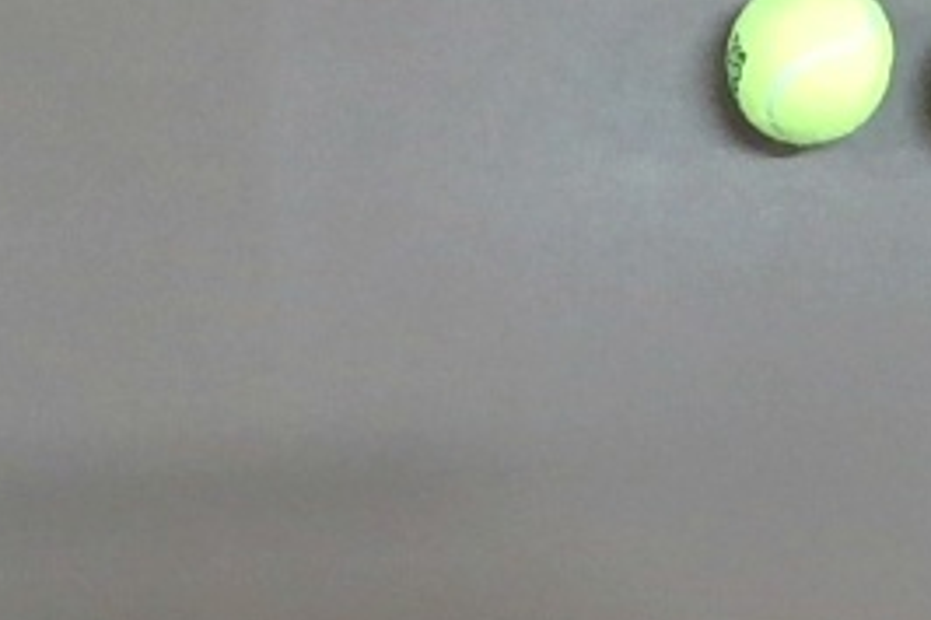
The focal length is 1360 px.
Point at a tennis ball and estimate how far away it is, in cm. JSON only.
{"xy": [810, 36], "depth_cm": 53.2}
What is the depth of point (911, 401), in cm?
61.9
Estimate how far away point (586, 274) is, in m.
0.61
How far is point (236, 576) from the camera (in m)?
0.64
